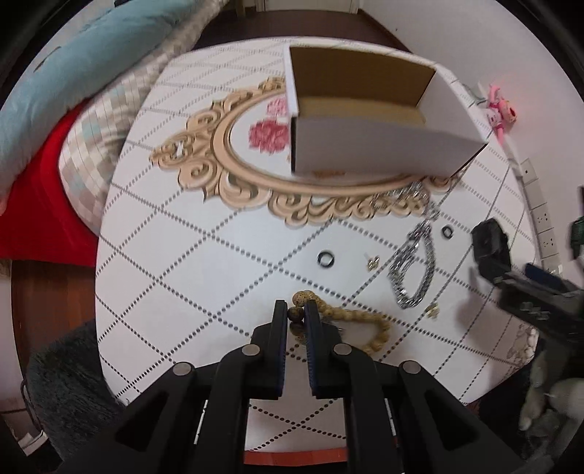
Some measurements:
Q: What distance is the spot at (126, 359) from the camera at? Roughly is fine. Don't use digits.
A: Fifteen centimetres.
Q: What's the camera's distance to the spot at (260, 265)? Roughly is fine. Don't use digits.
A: Eighteen centimetres.
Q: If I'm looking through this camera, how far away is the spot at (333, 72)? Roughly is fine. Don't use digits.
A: Nineteen centimetres.
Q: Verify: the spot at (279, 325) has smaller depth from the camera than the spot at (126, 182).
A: Yes.
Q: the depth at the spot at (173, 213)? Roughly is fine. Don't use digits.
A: Nineteen centimetres.
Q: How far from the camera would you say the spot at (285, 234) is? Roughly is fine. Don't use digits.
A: Eighteen centimetres.
